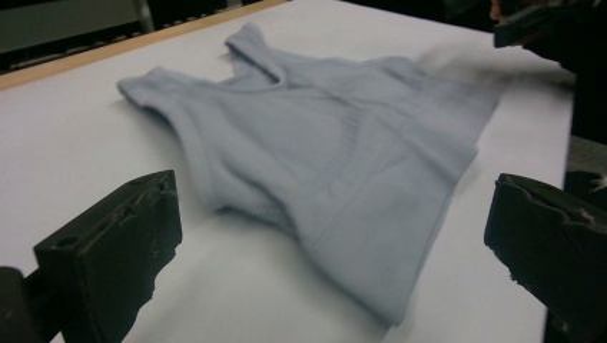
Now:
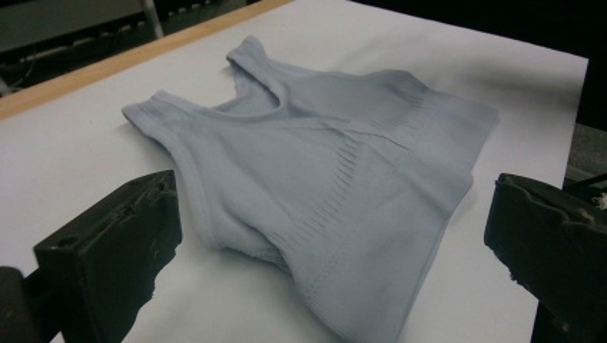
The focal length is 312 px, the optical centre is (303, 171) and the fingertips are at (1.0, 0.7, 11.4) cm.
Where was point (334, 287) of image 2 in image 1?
[341, 242]
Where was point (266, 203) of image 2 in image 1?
[269, 162]
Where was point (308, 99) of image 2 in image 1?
[308, 78]
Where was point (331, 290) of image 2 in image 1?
[338, 245]
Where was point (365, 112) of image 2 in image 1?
[366, 89]
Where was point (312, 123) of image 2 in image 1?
[315, 93]
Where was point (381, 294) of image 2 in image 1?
[390, 252]
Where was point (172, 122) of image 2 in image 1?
[170, 90]
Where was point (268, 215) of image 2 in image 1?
[271, 172]
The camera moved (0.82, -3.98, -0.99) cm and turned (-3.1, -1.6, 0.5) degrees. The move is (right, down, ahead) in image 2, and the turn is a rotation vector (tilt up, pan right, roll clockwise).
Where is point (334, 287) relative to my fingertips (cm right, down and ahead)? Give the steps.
Same point in image 1: (341, 242)
Lens distortion: small
Corrected for the turn = (341, 242) rotated by (3.1, 1.6, -0.5) degrees = (350, 224)
Parallax in y = 224 - 287 = -63 px
Pixels from centre = 224 - 171 = 53 px
Depth = (focal length × move down - pixels from centre × move ahead) / parallax = (312 × (-3.98) - 53 × (-0.99)) / (-63) = (-1241.76 - (-52.47)) / (-63) = -1189.29 / (-63) = 18.9 cm
Right of the camera = (x - centre x) × depth / focal length = (334 - 303) × 18.9 / 312 = 1.9 cm
Down from the camera = (y - centre y) × depth / focal length = (287 - 171) × 18.9 / 312 = 7.0 cm
From the fingertips = (right, down, depth) - fingertips = (1.9, 7.0, 18.9) - (1.0, 0.7, 11.4) = (0.9, 6.3, 7.5) cm
Between the fingers? no
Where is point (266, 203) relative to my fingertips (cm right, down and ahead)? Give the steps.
Same point in image 1: (269, 162)
Lens distortion: small
Corrected for the turn = (269, 162) rotated by (3.1, 1.6, -0.5) degrees = (278, 145)
Parallax in y = 145 - 203 = -58 px
Pixels from centre = 145 - 171 = -26 px
Depth = (focal length × move down - pixels from centre × move ahead) / parallax = (312 × (-3.98) - (-26) × (-0.99)) / (-58) = (-1241.76 - 25.74) / (-58) = -1267.5 / (-58) = 21.9 cm
Right of the camera = (x - centre x) × depth / focal length = (266 - 303) × 21.9 / 312 = -2.6 cm
Down from the camera = (y - centre y) × depth / focal length = (203 - 171) × 21.9 / 312 = 2.2 cm
From the fingertips = (right, down, depth) - fingertips = (-2.6, 2.2, 21.9) - (1.0, 0.7, 11.4) = (-3.6, 1.5, 10.5) cm
Between the fingers? no
